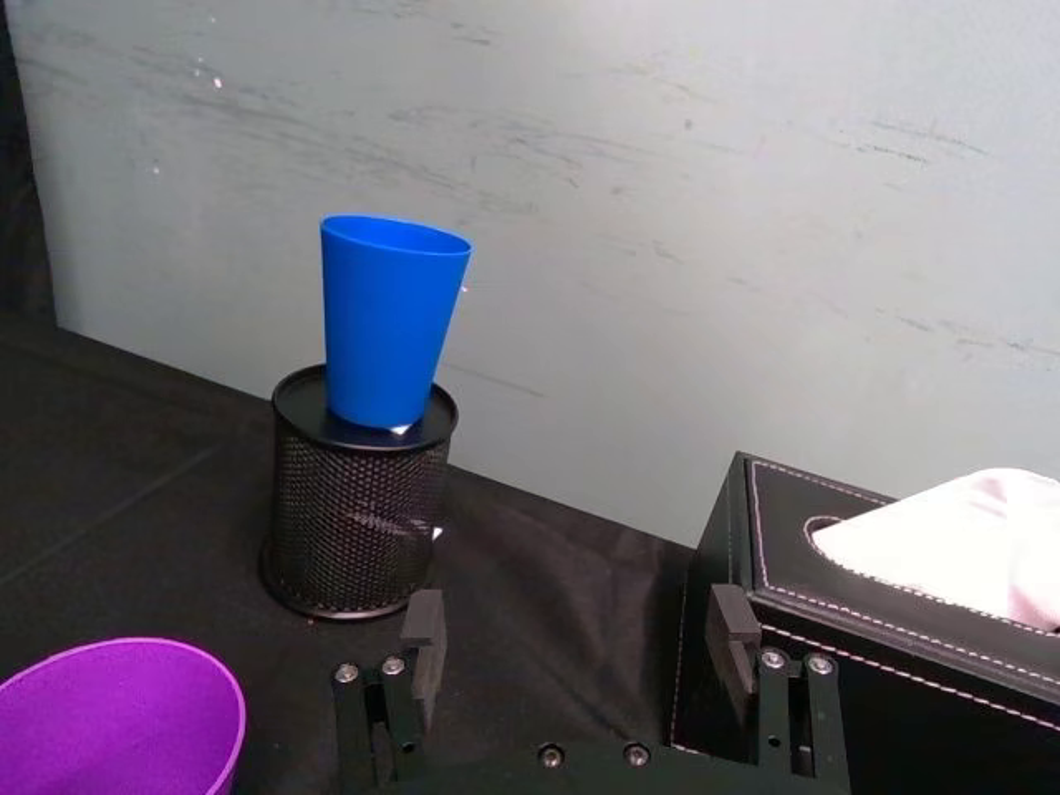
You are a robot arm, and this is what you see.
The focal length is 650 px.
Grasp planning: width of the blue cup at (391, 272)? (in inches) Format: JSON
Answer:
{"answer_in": 2.0}
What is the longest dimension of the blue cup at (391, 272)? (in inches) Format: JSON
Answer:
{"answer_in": 3.7}
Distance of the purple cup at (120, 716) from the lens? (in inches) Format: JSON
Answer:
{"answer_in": 7.5}
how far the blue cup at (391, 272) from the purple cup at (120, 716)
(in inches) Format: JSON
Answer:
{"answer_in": 6.6}
